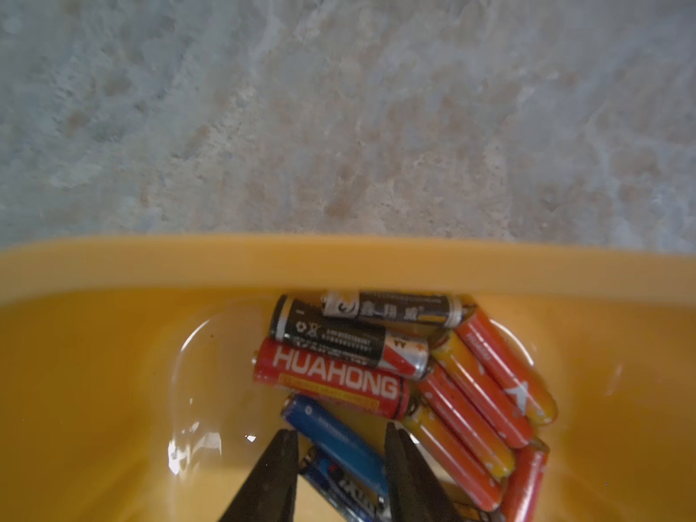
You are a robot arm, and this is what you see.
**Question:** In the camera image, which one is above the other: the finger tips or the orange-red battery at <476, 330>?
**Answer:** The orange-red battery at <476, 330>

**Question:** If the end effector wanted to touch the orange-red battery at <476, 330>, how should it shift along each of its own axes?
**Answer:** Right: 0.039 m, up: 0.033 m, forward: 0.009 m

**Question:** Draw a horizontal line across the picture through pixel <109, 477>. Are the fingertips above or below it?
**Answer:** Above

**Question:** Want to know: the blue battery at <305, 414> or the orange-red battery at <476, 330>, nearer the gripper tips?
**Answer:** The blue battery

